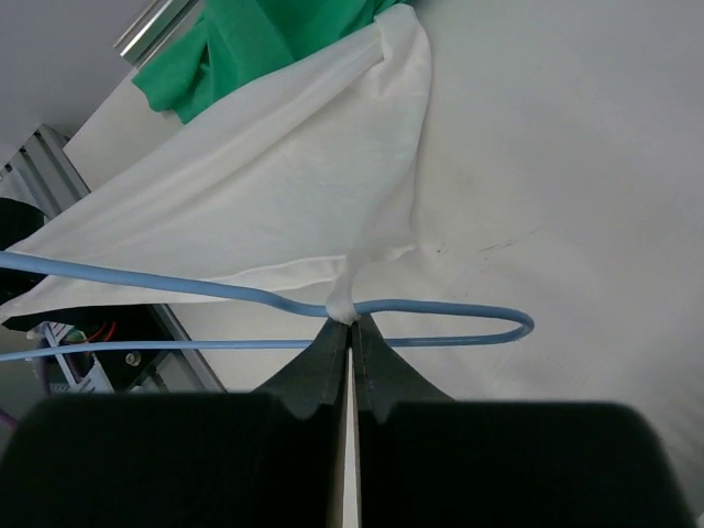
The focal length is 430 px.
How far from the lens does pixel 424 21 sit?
0.392 meters

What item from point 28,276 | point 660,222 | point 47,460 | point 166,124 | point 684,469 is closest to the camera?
point 47,460

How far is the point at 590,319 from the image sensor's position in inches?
10.83

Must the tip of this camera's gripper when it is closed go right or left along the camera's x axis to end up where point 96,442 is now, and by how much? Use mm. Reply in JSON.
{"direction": "left", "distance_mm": 18}

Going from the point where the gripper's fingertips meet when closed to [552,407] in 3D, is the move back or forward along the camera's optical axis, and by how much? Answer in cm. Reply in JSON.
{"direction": "back", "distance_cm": 11.6}

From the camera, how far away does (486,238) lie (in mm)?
314

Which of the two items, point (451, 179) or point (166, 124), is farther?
point (166, 124)

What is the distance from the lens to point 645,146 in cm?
29.5

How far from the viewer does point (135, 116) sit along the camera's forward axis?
1.655 ft

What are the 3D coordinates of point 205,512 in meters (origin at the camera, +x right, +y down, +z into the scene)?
(-0.010, 0.017, 0.030)

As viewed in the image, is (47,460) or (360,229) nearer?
(47,460)

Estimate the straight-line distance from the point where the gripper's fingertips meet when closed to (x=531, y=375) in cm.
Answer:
18.1

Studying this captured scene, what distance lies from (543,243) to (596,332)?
68mm

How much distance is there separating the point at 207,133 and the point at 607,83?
0.312 m

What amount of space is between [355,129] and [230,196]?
0.398ft

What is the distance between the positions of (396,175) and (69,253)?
27.1cm

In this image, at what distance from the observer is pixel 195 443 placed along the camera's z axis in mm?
32

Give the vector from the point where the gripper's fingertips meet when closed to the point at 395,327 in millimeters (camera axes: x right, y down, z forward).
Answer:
(33, 25, 171)

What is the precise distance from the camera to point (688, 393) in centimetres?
24.6

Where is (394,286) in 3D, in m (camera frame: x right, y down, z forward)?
(0.031, 0.013, 0.328)

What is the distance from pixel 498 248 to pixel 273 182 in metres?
0.191

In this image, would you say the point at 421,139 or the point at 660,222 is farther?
the point at 421,139

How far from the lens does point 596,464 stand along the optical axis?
0.101ft

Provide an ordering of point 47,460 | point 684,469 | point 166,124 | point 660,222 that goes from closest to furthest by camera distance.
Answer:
point 47,460 → point 684,469 → point 660,222 → point 166,124

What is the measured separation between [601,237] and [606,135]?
7.8 cm

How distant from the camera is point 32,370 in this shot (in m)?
0.435

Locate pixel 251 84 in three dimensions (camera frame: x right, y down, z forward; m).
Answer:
(-0.080, -0.146, 0.336)
